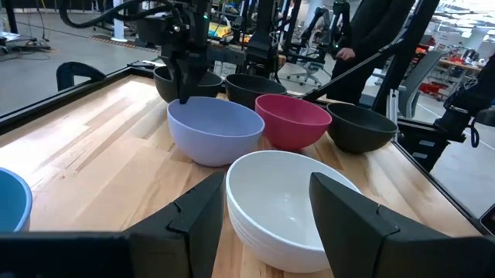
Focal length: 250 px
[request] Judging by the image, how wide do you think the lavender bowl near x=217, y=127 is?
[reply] 12.6 centimetres
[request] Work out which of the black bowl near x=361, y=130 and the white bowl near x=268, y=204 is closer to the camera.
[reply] the white bowl
